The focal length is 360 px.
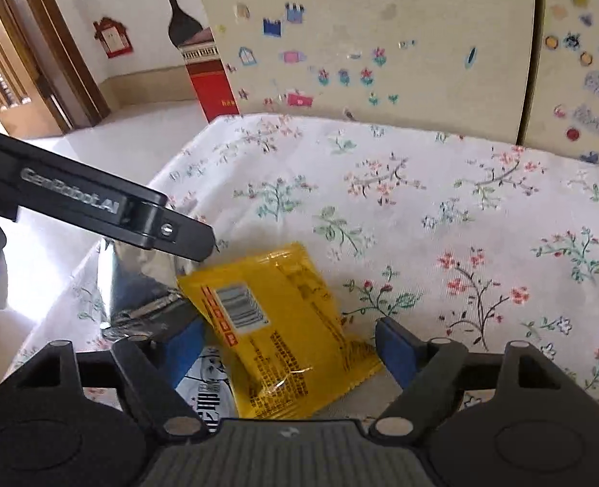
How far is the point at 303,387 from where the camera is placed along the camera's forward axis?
4.82 inches

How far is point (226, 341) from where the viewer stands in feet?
0.408

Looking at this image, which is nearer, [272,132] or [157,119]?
[272,132]

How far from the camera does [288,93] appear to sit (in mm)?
301

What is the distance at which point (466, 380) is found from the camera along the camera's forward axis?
0.265ft

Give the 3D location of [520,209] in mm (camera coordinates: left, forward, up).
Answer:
(-140, 196, 21)

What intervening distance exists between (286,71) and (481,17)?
0.168 meters

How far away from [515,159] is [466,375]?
0.209 meters

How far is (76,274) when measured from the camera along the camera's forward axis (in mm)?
230

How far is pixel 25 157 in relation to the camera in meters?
0.083

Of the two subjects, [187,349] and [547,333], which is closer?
[187,349]

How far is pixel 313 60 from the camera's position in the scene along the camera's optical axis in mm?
264

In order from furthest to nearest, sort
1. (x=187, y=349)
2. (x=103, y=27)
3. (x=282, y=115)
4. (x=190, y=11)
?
(x=103, y=27)
(x=190, y=11)
(x=282, y=115)
(x=187, y=349)

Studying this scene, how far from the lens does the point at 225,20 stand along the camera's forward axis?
263mm

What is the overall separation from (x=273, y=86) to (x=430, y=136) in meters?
0.145

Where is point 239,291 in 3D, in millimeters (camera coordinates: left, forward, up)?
(23, 138, -19)

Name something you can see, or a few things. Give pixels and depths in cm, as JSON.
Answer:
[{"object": "yellow packet", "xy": [271, 323], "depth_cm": 13.1}, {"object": "silver packet", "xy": [136, 290], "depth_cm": 14.3}, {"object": "black-and-white packet", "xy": [209, 396], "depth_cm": 15.7}]

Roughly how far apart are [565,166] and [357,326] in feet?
0.666
